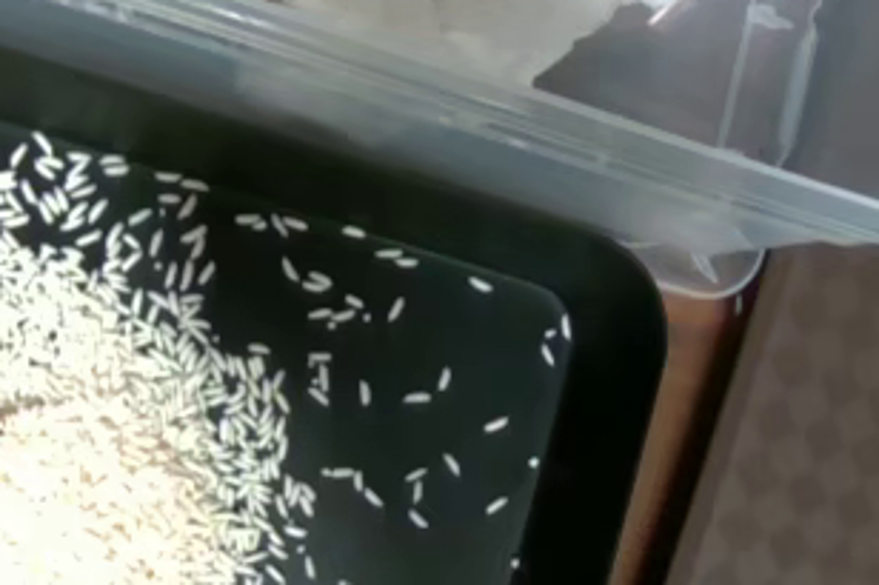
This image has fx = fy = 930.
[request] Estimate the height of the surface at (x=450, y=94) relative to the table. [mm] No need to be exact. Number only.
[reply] 104
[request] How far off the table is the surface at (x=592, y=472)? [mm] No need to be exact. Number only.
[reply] 16
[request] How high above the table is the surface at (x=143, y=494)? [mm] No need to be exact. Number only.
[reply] 0
